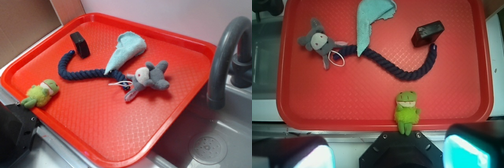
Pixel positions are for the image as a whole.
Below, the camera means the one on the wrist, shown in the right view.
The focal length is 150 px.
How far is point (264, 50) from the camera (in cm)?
29.2
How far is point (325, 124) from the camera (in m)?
0.27
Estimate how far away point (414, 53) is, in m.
0.29
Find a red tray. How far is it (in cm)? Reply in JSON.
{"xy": [469, 106], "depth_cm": 28.4}
